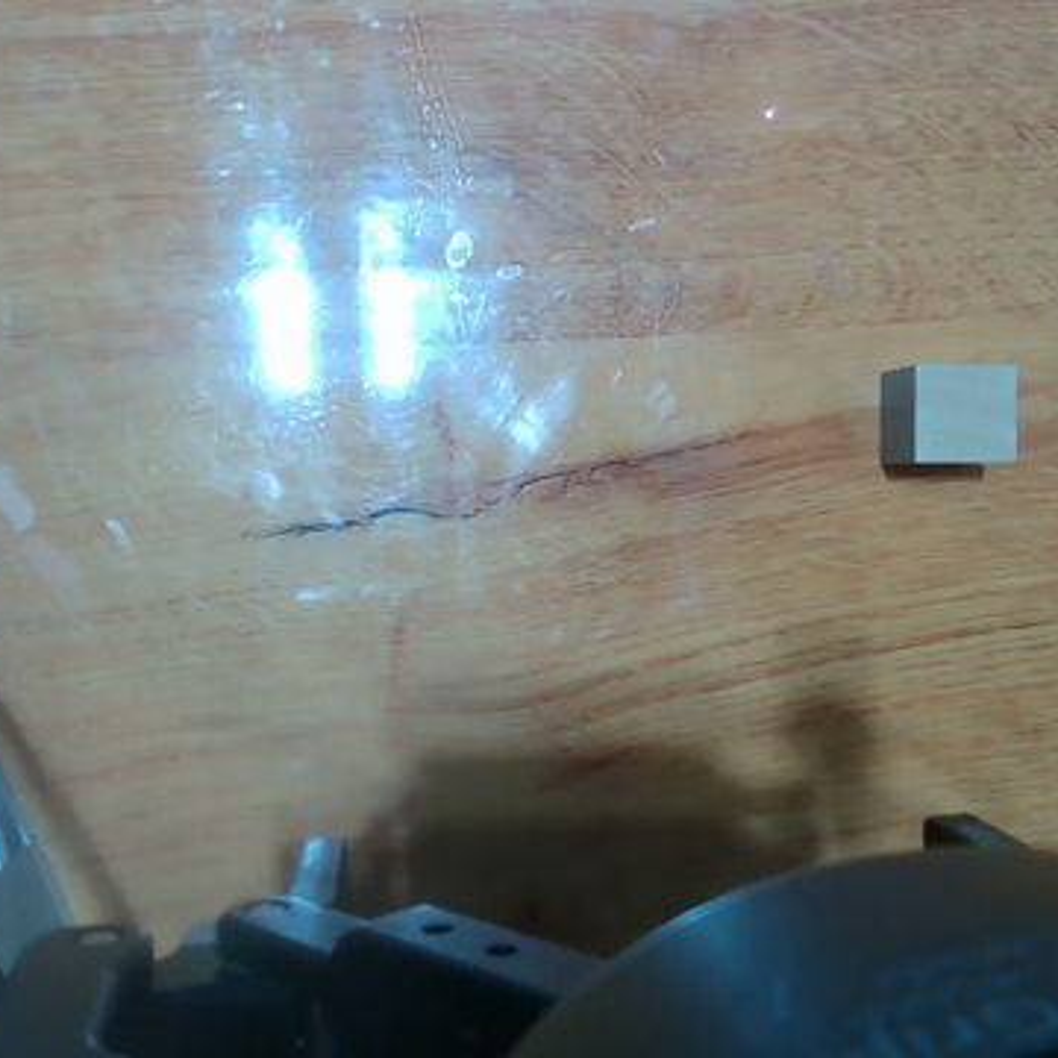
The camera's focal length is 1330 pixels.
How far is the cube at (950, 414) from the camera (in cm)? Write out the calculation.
Physical size ≈ 3.0 cm
Opposite edges: (950, 365), (950, 465)
Size in the image = 465 - 365 = 100 px
Depth = focal length · physical size / size in the image = 1330 · 3.0 / 100 = 39.9 cm
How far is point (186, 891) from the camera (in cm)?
43.1
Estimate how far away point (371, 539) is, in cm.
42.8
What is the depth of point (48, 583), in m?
0.429
